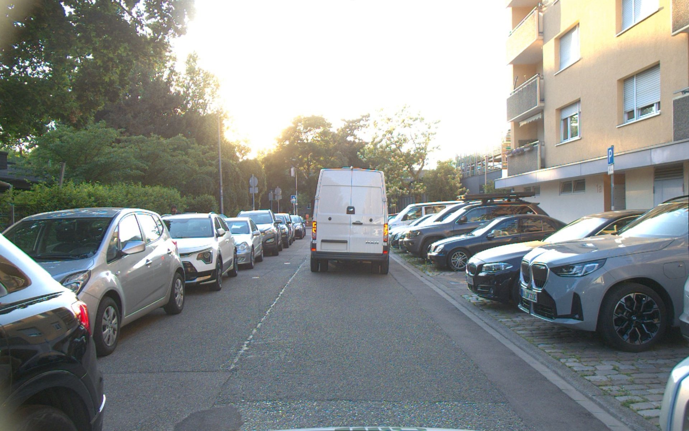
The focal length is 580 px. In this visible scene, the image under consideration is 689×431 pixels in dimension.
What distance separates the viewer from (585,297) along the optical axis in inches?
252

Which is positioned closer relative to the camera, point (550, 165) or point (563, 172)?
point (563, 172)

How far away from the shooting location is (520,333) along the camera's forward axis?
7.61 m

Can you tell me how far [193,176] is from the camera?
35021mm

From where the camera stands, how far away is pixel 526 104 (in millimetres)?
26446

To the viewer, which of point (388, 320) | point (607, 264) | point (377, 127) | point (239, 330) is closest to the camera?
point (607, 264)

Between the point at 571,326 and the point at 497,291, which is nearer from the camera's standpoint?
the point at 571,326

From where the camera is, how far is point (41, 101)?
13.6 metres

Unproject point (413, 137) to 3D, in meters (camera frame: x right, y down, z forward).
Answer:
(6.91, -7.79, 63.08)

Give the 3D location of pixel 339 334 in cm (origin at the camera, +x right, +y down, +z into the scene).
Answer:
(-13, 145, 721)

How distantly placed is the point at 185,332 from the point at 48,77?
13243 mm

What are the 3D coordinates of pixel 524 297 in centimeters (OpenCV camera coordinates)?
(237, 110, 787)

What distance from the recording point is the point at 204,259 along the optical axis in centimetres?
1113

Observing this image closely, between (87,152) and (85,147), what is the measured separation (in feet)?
5.53

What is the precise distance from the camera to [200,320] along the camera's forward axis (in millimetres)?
8446

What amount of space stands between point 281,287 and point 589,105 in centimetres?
1412

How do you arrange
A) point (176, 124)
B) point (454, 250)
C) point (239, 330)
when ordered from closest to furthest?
point (239, 330), point (454, 250), point (176, 124)

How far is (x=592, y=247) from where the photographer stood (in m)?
6.90

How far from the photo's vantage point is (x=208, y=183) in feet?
136

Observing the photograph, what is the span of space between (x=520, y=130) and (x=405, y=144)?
31752 millimetres

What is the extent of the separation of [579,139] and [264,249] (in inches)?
479

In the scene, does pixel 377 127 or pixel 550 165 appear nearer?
pixel 550 165

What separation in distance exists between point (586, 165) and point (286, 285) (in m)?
12.1
